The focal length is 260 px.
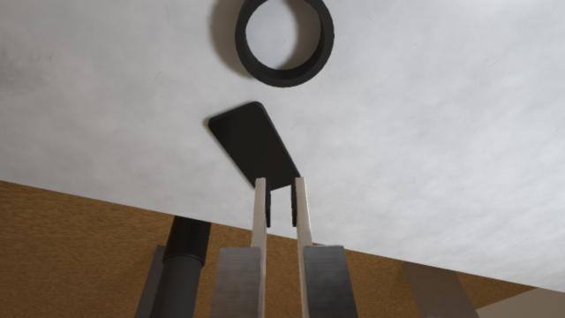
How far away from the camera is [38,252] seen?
2.063 metres

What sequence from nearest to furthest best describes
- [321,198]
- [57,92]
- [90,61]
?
[90,61]
[57,92]
[321,198]

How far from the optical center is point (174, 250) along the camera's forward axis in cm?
53.5

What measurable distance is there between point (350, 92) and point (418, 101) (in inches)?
3.63

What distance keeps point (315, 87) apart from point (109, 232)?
2.192 meters

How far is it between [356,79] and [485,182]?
13.17 inches

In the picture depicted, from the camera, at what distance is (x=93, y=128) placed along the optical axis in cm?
32.9

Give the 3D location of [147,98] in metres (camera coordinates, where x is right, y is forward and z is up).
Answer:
(-0.158, 0.304, 0.071)

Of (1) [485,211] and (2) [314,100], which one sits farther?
(1) [485,211]

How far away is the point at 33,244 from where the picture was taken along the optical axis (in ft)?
6.494

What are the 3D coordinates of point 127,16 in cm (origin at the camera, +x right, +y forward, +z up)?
(-14.6, 24.4, 13.5)

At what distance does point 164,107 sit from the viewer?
0.313 m

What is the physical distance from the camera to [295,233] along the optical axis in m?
0.534

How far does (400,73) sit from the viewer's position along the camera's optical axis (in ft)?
0.984

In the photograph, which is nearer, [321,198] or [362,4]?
[362,4]

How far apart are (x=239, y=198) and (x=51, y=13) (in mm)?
319

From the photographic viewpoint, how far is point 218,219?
483 mm
